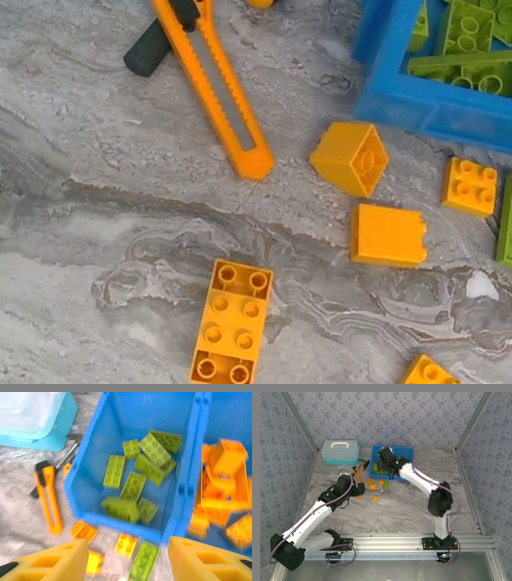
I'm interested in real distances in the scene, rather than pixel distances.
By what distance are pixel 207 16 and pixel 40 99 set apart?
0.112 meters

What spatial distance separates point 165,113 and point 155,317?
124mm

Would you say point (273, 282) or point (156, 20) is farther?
point (156, 20)

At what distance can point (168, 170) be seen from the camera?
297 mm

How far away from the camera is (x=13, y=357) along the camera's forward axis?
0.247 m

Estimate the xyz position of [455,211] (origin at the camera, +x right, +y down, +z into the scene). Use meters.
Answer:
(0.127, 0.012, 0.312)

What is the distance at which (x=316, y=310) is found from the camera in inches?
10.87

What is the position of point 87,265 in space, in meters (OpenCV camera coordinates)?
(-0.091, 0.040, 0.270)

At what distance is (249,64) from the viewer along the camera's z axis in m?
0.332

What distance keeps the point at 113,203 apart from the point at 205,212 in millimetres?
52

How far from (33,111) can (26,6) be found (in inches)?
2.97

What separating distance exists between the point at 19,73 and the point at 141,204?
111 mm

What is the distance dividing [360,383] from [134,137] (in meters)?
0.192

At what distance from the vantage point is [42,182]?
28.4 centimetres

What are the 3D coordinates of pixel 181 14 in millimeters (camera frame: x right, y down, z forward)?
(-44, -105, 306)

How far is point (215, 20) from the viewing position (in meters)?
0.342

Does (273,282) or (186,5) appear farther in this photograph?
(186,5)

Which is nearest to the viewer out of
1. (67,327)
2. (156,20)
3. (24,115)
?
(67,327)

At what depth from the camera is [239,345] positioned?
0.803ft

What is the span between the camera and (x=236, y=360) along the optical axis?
0.245m

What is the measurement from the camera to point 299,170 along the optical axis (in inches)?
12.13

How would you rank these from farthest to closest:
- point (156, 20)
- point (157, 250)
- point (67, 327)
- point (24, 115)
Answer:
point (156, 20) > point (24, 115) > point (157, 250) > point (67, 327)

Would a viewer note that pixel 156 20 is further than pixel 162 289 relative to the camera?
Yes
